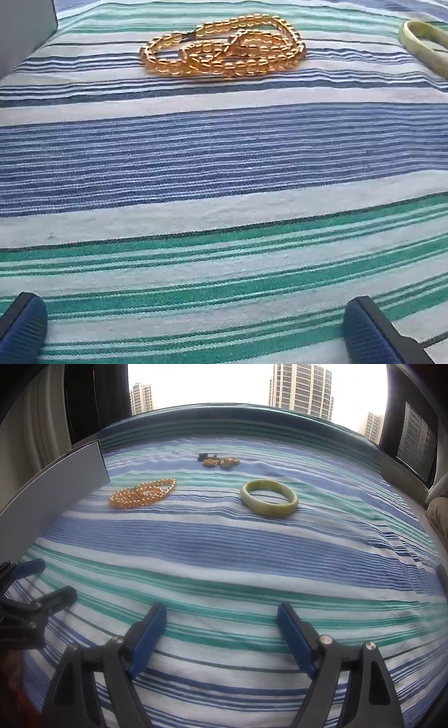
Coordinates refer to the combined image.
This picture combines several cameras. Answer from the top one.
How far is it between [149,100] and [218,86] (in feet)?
0.126

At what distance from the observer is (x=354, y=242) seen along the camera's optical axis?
132 mm

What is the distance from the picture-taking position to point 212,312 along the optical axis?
0.111m

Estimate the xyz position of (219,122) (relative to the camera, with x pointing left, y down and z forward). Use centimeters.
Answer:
(0.2, -2.8, 16.7)

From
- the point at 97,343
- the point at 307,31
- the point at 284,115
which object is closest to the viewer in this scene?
the point at 97,343

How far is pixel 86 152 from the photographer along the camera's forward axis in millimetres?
151

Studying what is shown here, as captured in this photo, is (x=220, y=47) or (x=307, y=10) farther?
(x=307, y=10)

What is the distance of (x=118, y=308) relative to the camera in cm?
10.9

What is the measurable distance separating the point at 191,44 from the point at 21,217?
0.137 m

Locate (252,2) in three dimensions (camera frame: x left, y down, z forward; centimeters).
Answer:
(-2.6, -14.9, 26.7)

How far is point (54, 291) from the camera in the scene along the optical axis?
0.360 feet

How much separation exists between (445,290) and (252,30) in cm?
18.6

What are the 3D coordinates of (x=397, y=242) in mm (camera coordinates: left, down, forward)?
(-72, 24, 133)

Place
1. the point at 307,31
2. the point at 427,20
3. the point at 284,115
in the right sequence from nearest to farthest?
the point at 284,115
the point at 307,31
the point at 427,20

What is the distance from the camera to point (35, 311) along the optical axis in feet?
0.312

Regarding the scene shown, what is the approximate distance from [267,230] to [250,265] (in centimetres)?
1.6

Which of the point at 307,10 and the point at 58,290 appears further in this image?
the point at 307,10

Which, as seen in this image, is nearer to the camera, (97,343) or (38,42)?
(97,343)

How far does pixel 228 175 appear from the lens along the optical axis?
0.485 ft

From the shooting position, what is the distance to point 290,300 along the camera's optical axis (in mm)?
116

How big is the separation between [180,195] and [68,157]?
5.5 centimetres

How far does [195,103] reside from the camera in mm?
176
